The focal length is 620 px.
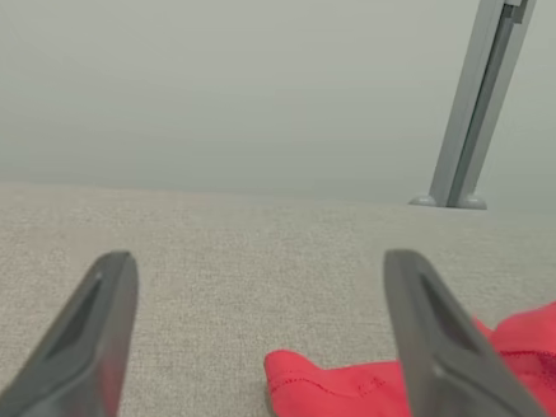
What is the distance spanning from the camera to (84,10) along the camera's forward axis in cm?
68.7

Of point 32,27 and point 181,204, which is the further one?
point 32,27

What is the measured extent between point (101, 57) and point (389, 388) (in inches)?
22.25

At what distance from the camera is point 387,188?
820 millimetres

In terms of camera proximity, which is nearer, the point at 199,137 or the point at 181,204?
the point at 181,204

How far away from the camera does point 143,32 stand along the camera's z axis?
70.2cm

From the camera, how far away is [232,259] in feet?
1.297

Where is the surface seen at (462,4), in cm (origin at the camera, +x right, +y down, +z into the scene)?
(20.9, -23.1, 71.4)

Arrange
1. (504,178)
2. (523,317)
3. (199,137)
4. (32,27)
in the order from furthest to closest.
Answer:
1. (504,178)
2. (199,137)
3. (32,27)
4. (523,317)

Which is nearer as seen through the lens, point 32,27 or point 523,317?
point 523,317

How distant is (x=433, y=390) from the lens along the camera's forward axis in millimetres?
80

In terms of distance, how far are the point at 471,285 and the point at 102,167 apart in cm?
52.2

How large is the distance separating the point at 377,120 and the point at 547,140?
233mm

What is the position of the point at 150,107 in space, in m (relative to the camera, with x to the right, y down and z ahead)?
(-0.150, -0.119, 0.745)

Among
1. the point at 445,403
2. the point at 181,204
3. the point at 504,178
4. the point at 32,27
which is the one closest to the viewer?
the point at 445,403

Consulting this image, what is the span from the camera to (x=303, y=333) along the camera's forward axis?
33.2 centimetres

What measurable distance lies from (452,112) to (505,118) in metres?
0.076

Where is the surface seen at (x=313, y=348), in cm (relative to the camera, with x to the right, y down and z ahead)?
(1.9, 7.3, 32.1)

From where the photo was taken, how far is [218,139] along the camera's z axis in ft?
2.525

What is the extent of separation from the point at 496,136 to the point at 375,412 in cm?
63.0

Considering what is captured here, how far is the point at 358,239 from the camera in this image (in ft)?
1.435

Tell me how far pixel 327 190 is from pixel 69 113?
1.081 ft

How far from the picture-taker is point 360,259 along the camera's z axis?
0.411m
